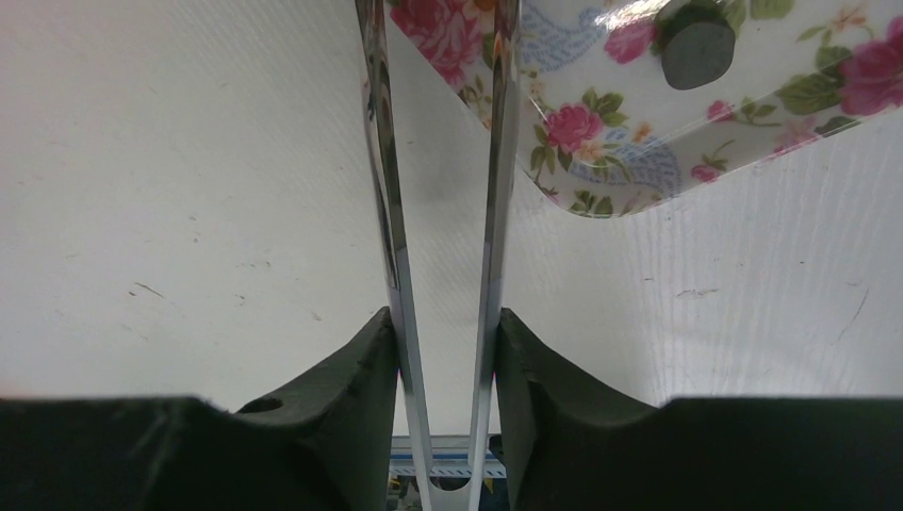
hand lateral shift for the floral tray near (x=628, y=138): 5.9 centimeters to the right
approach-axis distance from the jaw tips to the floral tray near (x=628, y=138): 4.4 centimeters
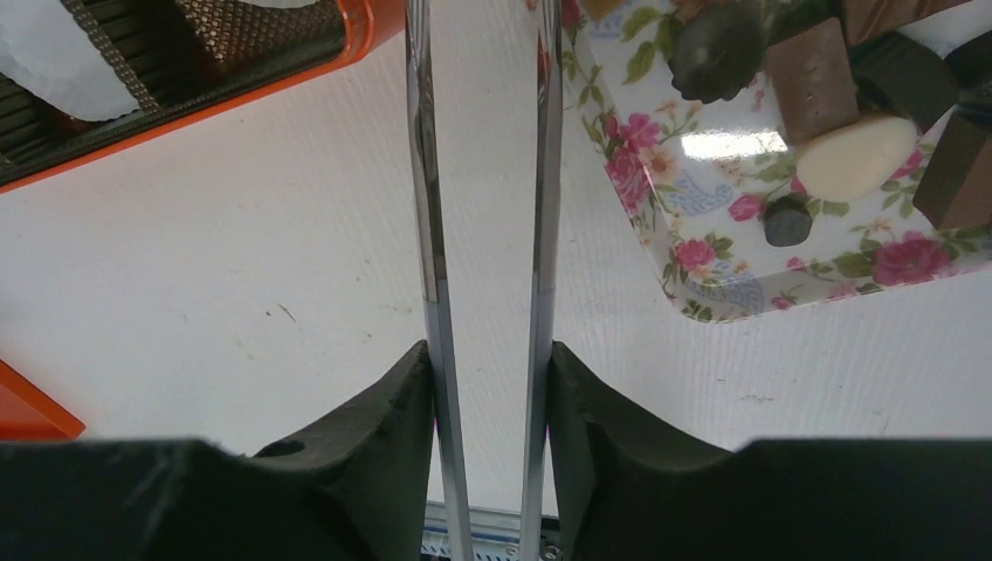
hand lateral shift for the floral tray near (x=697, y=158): 8.2 centimeters to the right
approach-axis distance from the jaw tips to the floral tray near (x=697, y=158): 8.7 centimeters
